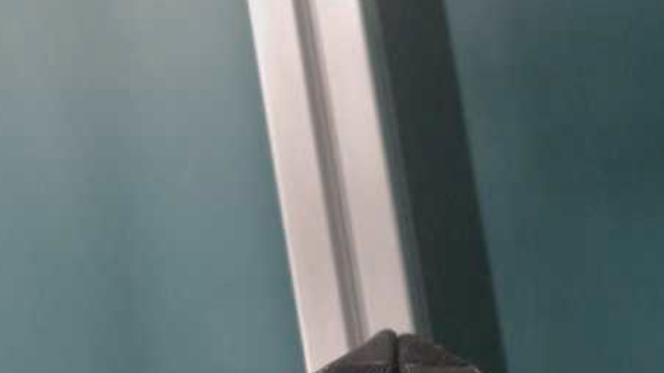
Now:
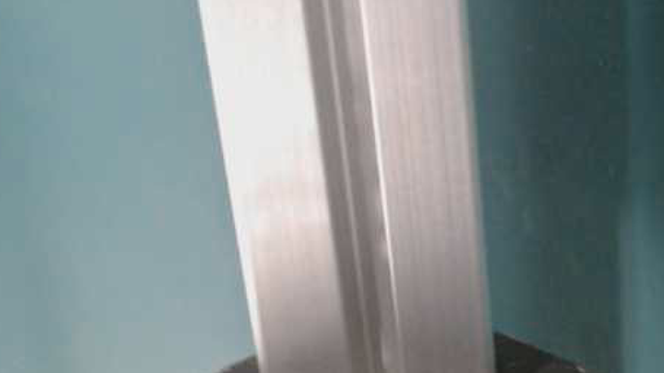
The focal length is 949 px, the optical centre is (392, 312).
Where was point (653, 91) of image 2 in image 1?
[545, 240]
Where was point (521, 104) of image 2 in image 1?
[460, 254]
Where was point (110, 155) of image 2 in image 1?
[193, 305]
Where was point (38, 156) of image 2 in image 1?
[146, 309]
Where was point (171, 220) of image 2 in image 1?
[232, 348]
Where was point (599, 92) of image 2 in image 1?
[510, 244]
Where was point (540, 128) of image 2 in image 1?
[474, 269]
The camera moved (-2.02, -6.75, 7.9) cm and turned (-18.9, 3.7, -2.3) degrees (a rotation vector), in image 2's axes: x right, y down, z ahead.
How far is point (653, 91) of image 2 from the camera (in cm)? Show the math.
Same point in image 1: (545, 240)
Lens distortion: small
Without the rotation = (545, 240) rotated by (18.9, -3.7, 2.3) degrees = (502, -88)
Shift in y = -88 - 91 = -179 px
Pixels from centre = -88 - 312 = -400 px
Depth = (focal length * move down - pixels from centre * move ahead) / shift = (949 * (-6.75) - (-400) * 7.9) / (-179) = (-6405.75 - (-3160)) / (-179) = -3245.75 / (-179) = 18.1 cm
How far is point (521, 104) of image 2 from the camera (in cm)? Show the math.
Same point in image 1: (460, 254)
Lens distortion: small
Without the rotation = (460, 254) rotated by (18.9, -3.7, 2.3) degrees = (410, -77)
Shift in y = -77 - 104 = -181 px
Pixels from centre = -77 - 312 = -389 px
Depth = (focal length * move down - pixels from centre * move ahead) / shift = (949 * (-6.75) - (-389) * 7.9) / (-181) = (-6405.75 - (-3073.1)) / (-181) = -3332.65 / (-181) = 18.4 cm
